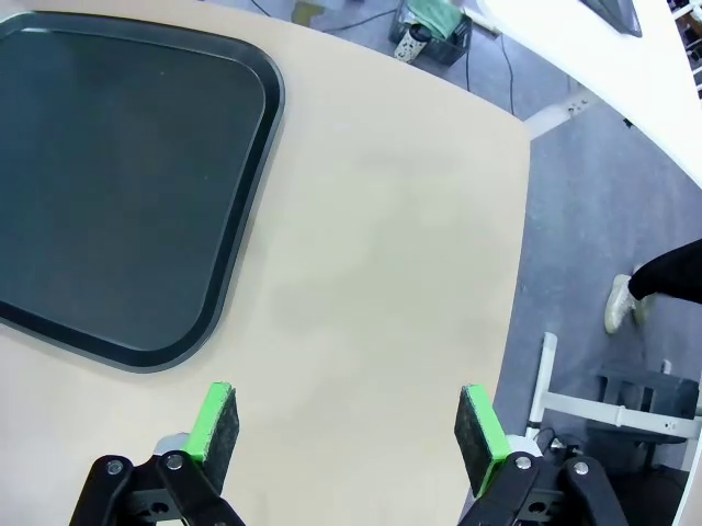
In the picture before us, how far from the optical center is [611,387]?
1.349m

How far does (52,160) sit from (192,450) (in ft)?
0.933

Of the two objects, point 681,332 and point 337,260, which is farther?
point 681,332

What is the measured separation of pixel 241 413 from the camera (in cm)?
27.2

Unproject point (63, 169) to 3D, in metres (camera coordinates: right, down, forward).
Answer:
(-0.226, -0.081, 0.246)

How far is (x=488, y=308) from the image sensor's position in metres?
0.336

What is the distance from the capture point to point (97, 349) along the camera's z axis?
0.777 ft

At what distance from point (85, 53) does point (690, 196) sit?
2.741 meters

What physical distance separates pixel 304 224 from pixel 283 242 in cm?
2.2

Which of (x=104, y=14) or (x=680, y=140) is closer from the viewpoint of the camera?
(x=104, y=14)

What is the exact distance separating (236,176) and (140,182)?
7.4 cm

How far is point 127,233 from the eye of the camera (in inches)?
10.16

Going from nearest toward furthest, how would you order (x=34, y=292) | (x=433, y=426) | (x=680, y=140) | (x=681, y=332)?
(x=34, y=292) < (x=433, y=426) < (x=680, y=140) < (x=681, y=332)

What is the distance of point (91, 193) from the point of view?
0.252 meters

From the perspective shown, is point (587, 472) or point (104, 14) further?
point (104, 14)

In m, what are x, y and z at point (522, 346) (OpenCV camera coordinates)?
(0.593, 0.259, 1.283)

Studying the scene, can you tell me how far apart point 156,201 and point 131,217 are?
23 millimetres

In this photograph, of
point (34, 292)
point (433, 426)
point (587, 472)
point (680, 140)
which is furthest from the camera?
point (680, 140)

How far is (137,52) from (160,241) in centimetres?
17.3

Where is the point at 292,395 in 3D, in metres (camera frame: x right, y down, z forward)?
(-0.044, 0.091, 0.284)

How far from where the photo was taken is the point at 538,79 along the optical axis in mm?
1533

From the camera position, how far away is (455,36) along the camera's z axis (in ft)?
4.392

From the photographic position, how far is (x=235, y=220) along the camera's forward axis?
0.277 m
